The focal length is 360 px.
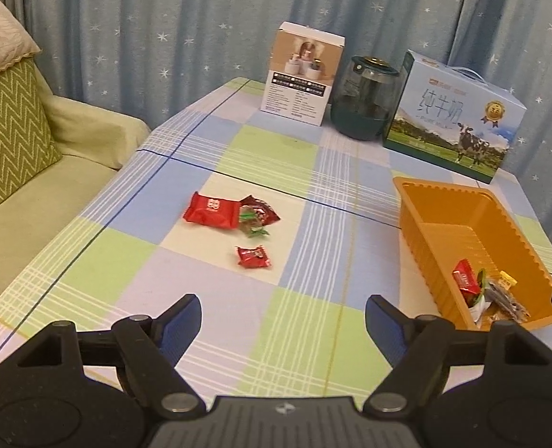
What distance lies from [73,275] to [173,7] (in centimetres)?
80.8

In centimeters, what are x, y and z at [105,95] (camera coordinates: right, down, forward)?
(-59.0, -43.8, 106.6)

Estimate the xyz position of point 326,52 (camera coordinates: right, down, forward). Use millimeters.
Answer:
(97, -334, 631)

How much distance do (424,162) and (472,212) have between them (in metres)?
0.204

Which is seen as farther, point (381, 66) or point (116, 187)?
point (381, 66)

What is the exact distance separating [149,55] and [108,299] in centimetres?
86.3

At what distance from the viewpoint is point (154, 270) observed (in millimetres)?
375

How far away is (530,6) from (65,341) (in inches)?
40.16

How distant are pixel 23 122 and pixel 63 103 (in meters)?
0.182

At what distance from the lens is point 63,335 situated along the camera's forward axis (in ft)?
0.264

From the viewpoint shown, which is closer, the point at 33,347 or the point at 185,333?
the point at 33,347

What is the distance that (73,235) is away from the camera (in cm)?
38.2

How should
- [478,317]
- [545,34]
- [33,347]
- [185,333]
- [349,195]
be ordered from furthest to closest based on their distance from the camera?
[545,34] > [349,195] > [478,317] > [185,333] > [33,347]

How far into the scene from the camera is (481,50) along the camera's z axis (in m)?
0.710

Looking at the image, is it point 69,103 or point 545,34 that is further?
point 69,103

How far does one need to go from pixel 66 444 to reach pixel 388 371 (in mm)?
347

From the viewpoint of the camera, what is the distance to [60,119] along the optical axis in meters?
0.968

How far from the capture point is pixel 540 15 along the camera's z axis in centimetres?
58.9

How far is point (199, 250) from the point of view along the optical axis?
1.347ft

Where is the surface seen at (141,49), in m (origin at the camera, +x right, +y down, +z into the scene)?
(-0.420, -0.536, 0.947)

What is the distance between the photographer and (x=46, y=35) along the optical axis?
93.2cm

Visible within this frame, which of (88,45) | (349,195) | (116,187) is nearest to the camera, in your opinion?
(116,187)

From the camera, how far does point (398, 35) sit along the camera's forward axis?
0.753m
